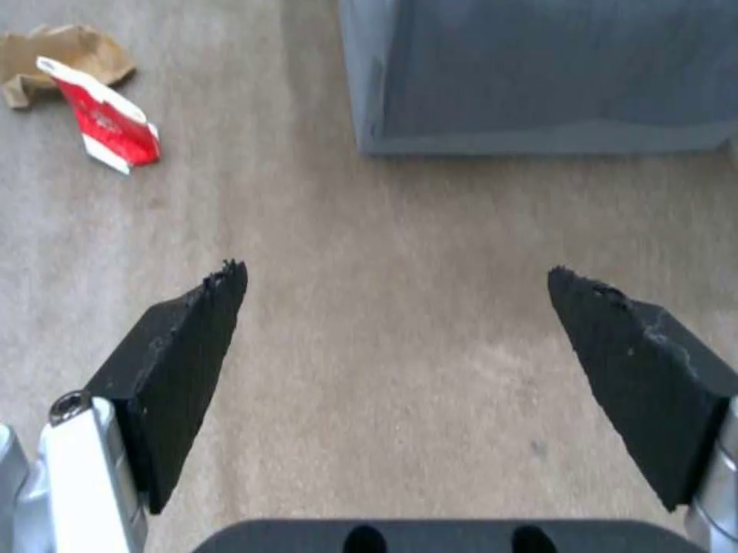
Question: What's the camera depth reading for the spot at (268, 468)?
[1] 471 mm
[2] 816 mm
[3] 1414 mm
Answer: [1] 471 mm

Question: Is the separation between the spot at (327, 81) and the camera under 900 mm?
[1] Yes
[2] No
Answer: [1] Yes

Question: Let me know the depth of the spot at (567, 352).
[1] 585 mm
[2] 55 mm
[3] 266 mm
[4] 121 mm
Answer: [1] 585 mm

